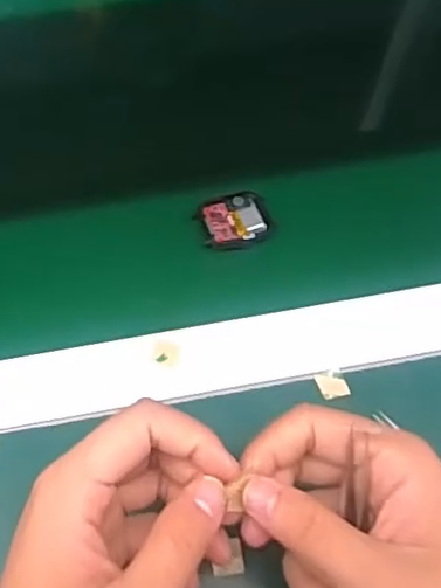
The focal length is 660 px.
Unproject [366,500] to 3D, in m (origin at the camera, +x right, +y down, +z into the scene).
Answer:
(0.056, 0.080, 0.296)

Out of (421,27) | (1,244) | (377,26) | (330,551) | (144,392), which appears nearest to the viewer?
(330,551)

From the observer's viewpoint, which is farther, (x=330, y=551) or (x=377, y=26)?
(x=377, y=26)

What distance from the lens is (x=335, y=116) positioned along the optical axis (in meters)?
1.064

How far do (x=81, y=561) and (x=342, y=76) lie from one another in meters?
0.931

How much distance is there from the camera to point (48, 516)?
245mm

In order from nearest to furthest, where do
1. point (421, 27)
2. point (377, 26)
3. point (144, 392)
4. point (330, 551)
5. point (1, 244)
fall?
point (330, 551)
point (144, 392)
point (1, 244)
point (421, 27)
point (377, 26)

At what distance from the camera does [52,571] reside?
0.238m

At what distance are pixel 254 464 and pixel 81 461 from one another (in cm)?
7.2

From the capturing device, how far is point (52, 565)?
0.239 meters

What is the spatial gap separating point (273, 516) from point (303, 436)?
0.113 feet

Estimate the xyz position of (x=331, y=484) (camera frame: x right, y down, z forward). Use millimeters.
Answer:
(45, 79, 313)

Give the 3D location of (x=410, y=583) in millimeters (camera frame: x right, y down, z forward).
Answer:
(62, 97, 261)

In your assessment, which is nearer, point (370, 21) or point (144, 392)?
point (144, 392)

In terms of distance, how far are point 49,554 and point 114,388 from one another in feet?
0.484

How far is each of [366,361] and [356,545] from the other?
14.9cm

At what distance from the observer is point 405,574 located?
0.262 m

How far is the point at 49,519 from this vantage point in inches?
9.63

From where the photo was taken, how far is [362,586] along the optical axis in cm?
26.3

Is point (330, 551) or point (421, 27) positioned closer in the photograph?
point (330, 551)

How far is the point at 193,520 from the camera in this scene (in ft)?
0.849

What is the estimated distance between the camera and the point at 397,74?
0.867 metres

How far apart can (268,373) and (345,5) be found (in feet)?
2.518
